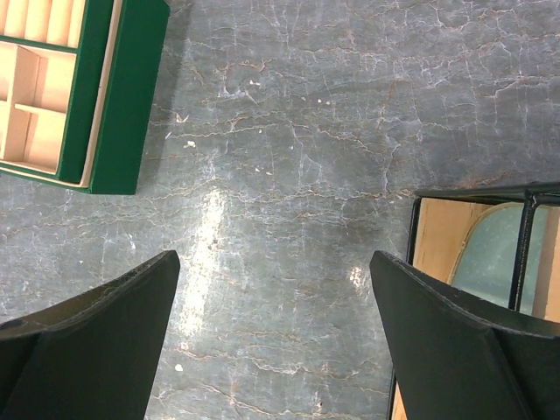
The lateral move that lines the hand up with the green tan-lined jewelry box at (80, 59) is 13.0 cm left.
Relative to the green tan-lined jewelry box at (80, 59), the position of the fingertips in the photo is lower.
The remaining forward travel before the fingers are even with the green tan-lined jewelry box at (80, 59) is 14.5 cm.
